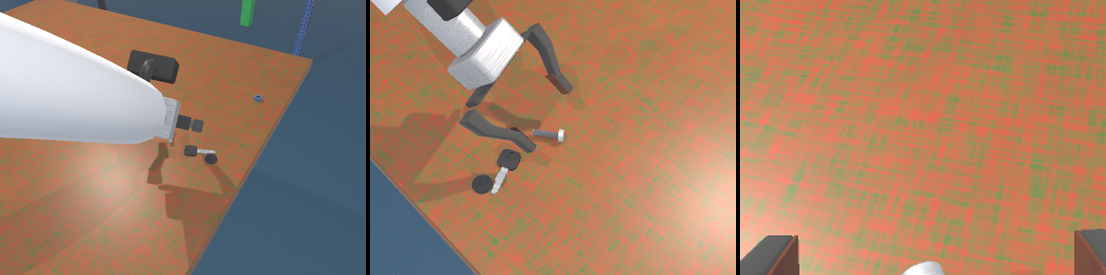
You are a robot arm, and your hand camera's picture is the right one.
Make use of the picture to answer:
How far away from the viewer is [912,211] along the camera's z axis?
0.22 m

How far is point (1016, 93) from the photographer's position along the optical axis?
24.5 centimetres

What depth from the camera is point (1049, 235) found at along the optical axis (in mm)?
205

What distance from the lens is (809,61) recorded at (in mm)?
271

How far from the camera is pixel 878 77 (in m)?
0.26
